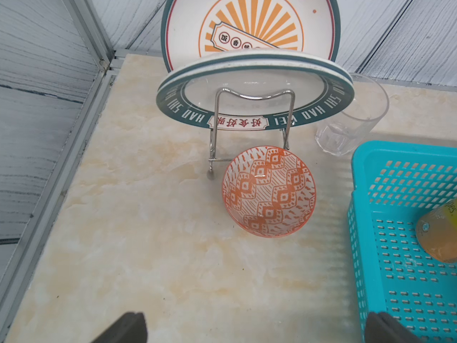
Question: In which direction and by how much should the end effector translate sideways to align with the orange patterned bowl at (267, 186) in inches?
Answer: 1.1 right

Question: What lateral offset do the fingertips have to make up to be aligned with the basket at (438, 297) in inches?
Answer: 9.5 right

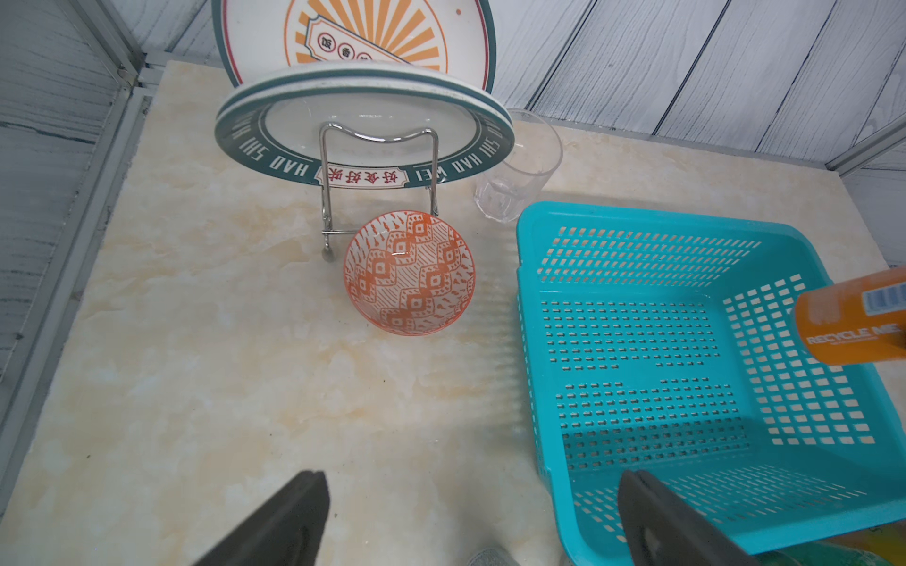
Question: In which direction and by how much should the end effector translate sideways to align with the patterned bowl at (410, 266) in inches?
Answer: 2.2 left

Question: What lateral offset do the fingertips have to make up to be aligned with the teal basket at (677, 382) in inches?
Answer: 9.7 right

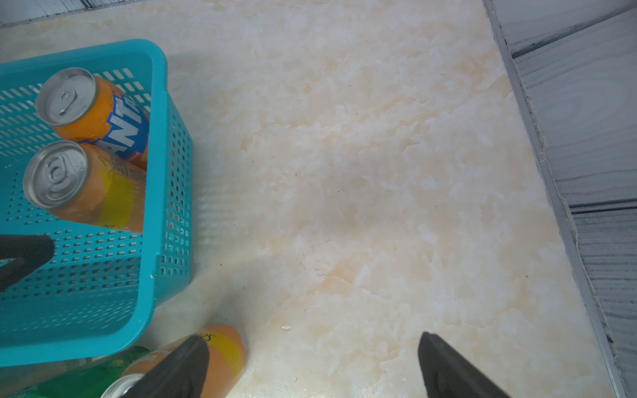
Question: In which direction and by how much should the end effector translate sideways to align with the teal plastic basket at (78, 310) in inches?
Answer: 9.9 left

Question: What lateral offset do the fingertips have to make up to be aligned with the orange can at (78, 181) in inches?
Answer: 7.4 left

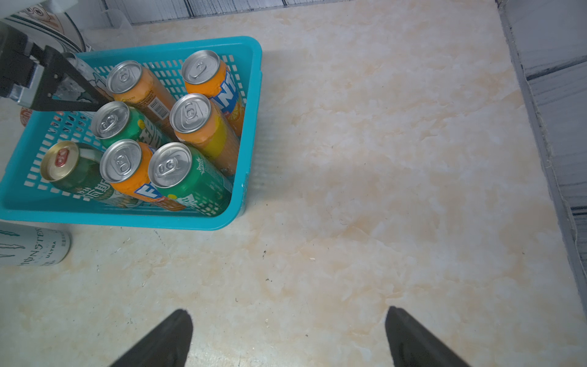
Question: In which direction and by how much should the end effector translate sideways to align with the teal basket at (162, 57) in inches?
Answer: 8.2 left

